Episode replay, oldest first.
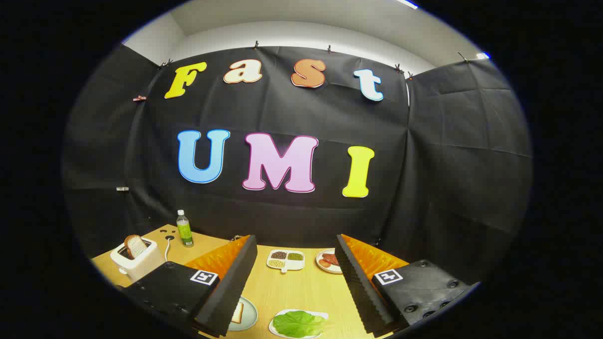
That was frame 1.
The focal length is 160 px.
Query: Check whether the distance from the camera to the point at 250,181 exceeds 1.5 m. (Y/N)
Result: N
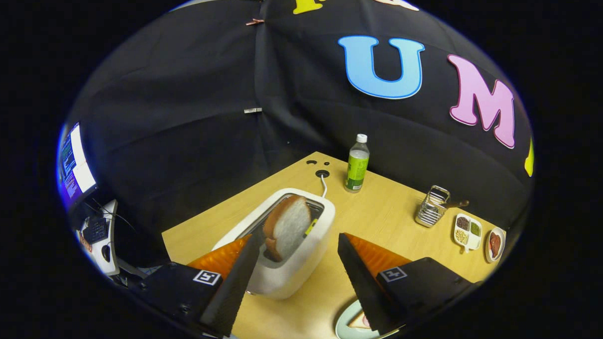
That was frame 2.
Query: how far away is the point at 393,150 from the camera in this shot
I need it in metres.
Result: approx. 0.578 m
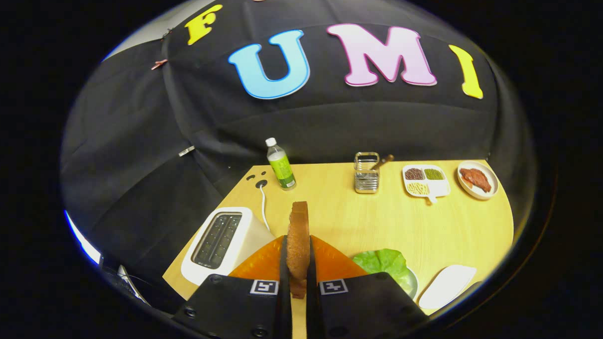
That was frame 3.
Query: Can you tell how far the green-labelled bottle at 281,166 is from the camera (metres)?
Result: approx. 0.548 m
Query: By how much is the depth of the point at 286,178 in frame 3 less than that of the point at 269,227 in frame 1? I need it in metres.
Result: 0.218 m
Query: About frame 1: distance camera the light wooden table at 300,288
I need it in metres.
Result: approx. 0.416 m
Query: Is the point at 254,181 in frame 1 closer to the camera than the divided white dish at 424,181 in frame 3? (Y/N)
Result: N
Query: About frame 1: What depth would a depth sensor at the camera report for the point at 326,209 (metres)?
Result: approx. 0.819 m
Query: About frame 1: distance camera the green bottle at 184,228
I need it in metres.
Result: approx. 0.561 m
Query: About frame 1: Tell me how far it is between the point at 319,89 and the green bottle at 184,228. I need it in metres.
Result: approx. 1.069 m
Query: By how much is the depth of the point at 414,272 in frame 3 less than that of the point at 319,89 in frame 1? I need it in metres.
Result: 0.610 m
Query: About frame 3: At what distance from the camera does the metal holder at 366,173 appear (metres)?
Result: approx. 0.461 m
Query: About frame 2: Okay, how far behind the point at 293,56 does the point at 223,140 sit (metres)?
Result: approx. 0.179 m
